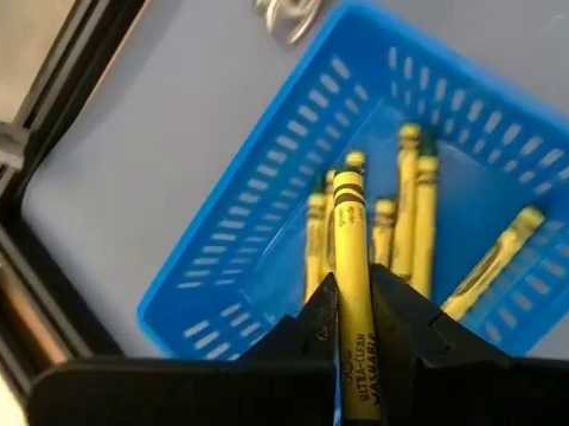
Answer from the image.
(1) the blue basket near (270, 188) further than 3 inches from cam
Answer yes or no.
Solution: yes
(2) What's the camera's distance to the yellow crayon near (347, 237) (inches)?
Solution: 3.9
(3) How far does the spot at (49, 178) lie from the point of view of this shot (inches)?
Solution: 10.3
(4) Camera-to-spot at (63, 250) range (inches)?
Solution: 10.1
(5) Depth to the spot at (419, 51), please. Give it in inches.
Solution: 4.8
(6) i need the depth for the spot at (506, 154)
Give it in inches.
Solution: 5.3
(7) distance from camera to the spot at (413, 262) (inches)?
Solution: 6.4
